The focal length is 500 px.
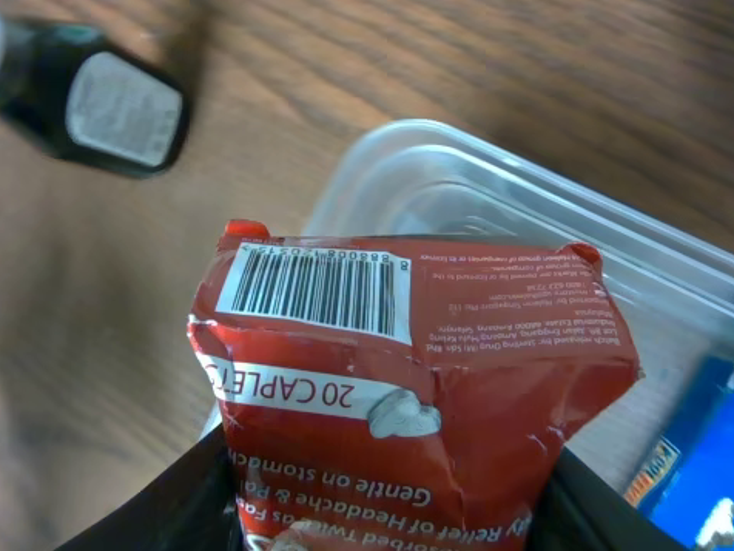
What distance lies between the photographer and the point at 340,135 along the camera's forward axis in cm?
22.5

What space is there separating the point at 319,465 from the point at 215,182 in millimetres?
194

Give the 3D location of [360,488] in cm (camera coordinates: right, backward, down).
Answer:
(-0.1, -7.3, 3.1)

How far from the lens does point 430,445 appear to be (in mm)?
70

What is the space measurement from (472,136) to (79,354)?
22.1 cm

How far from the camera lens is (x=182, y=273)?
0.800ft

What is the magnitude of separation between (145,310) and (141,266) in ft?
0.073

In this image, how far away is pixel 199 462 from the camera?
7.4 centimetres

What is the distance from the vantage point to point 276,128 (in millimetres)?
234

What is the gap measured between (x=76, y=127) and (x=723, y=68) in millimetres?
245

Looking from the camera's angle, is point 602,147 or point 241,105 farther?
point 241,105

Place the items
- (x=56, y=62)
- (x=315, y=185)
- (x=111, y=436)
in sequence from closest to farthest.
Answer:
(x=56, y=62), (x=315, y=185), (x=111, y=436)

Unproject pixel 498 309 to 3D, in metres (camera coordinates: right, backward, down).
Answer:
(0.020, -0.076, 0.005)

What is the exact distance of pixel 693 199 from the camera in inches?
7.36

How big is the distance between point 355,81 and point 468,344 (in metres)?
0.182

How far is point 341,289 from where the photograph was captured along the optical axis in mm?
77

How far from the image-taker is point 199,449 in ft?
0.256

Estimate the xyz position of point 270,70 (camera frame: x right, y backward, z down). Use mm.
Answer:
(-45, -235, -96)

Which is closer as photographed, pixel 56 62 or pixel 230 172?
pixel 56 62

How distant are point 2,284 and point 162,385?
0.365 feet

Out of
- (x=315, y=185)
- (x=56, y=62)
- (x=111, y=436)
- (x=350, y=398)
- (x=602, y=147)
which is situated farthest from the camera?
(x=111, y=436)

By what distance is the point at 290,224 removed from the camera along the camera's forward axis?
0.230 meters

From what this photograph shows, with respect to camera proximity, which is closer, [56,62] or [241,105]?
[56,62]
